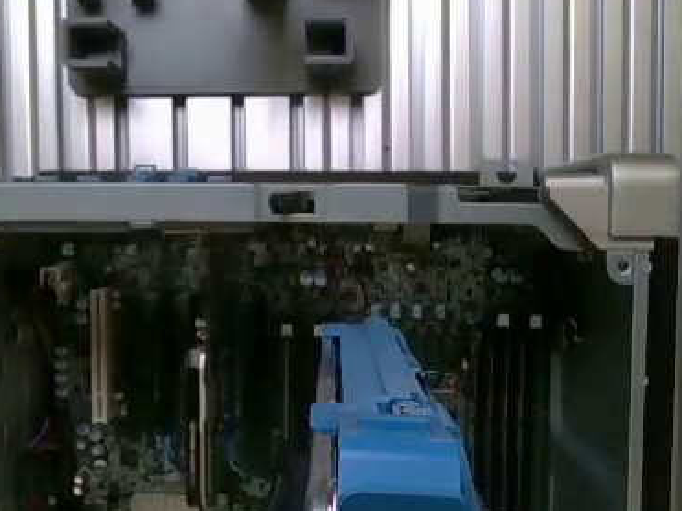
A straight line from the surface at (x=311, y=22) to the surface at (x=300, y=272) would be 6.1 in long.
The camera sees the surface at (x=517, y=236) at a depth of 18.3 in.
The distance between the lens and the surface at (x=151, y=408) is 18.3 in.
